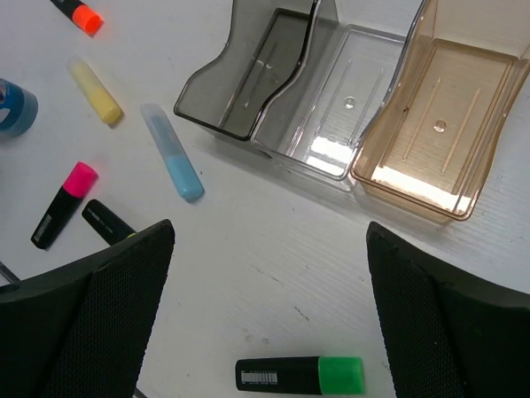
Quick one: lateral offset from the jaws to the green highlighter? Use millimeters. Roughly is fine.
right by 19

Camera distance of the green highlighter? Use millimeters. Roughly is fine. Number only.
268

